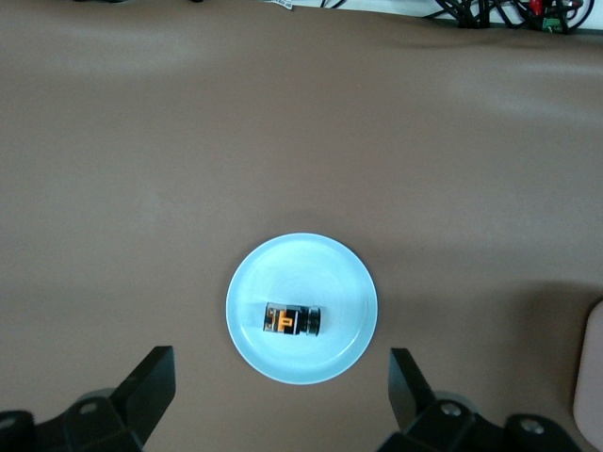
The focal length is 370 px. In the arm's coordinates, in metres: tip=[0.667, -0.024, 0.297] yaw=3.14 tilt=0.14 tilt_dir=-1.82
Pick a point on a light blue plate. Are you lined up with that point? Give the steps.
Light blue plate: pixel (298, 268)
Going straight down, the gripper lands at: (289, 290)
Error right in the picture ≈ 0.011 m
Error up in the picture ≈ 0.026 m
Picture right, in the arm's axes = (cos(yaw), sin(yaw)) = (cos(3.14), sin(3.14)) = (-1.000, 0.002)
Picture up, in the arm's axes = (-sin(yaw), cos(yaw)) = (-0.002, -1.000)
Move = error right × picture right + error up × picture up = 0.011 × (-1.000, 0.002) + 0.026 × (-0.002, -1.000) = (-0.011, -0.026) m
New position = tip + move = (0.667, -0.024) + (-0.011, -0.026) = (0.656, -0.050) m
Length of the move = √((-0.011)² + (-0.026)²) = 0.028 m
Lined up (within 0.02 m)? 0.028 ≥ 0.02, so no
